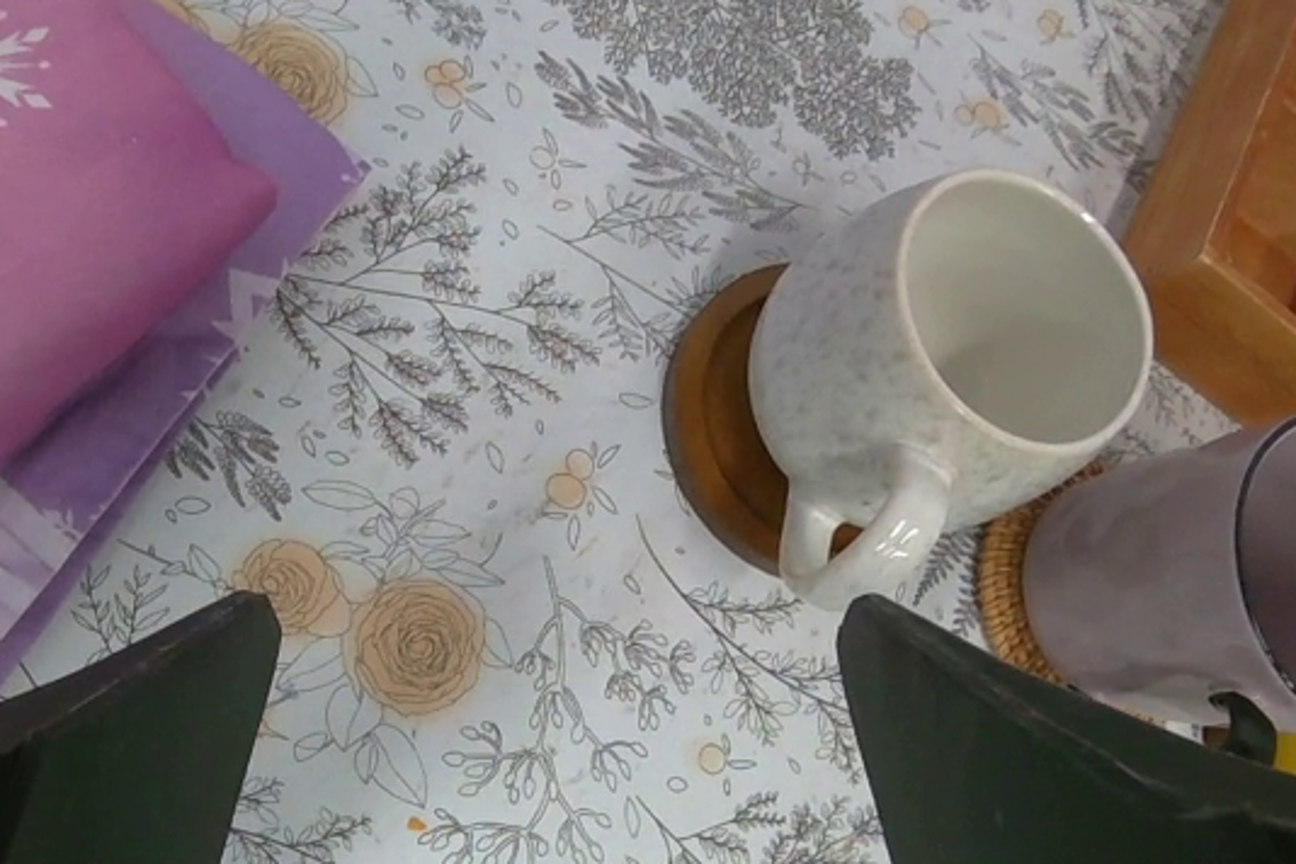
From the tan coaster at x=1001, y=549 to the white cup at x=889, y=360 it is 5.1in.
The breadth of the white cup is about 4.1in.
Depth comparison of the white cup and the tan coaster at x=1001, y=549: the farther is the tan coaster.
